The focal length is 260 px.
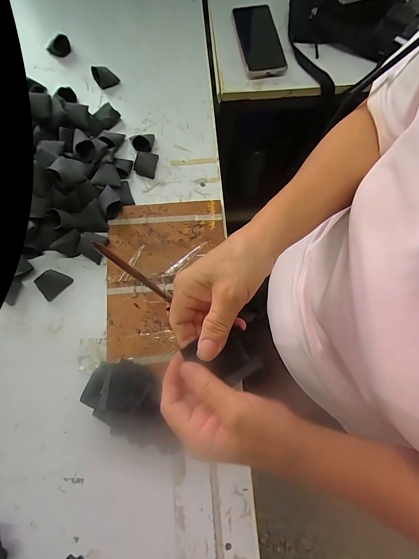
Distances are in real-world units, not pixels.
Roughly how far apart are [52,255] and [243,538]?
1.505 feet

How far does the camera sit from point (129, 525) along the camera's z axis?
32.3cm

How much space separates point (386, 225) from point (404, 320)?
0.07 metres

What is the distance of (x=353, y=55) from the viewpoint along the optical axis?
479 millimetres

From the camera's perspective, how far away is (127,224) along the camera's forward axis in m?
0.40

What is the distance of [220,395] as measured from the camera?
189 millimetres

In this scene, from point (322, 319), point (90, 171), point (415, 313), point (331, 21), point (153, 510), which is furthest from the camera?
point (331, 21)

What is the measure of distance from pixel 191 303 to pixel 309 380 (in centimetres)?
21.1

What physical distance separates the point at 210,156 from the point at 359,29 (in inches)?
14.02

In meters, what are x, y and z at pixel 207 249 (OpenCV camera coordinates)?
(-0.002, -0.046, 0.396)

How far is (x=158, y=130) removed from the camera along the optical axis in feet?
1.48

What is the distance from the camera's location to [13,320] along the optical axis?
381mm

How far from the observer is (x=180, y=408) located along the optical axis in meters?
0.20

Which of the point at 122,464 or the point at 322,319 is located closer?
the point at 322,319

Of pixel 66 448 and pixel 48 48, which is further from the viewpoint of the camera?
pixel 48 48

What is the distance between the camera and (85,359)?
36.5 cm

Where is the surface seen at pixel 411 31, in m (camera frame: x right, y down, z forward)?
(0.347, -0.426, 0.448)

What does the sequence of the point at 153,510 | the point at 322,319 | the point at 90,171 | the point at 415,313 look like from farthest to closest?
the point at 90,171, the point at 153,510, the point at 322,319, the point at 415,313

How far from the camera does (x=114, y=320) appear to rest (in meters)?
0.37

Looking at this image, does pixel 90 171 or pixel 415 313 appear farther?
pixel 90 171

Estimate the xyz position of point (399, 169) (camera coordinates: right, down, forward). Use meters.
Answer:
(0.137, -0.079, 0.188)

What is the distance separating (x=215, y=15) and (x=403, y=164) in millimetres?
525

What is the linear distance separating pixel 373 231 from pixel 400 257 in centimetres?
3.1
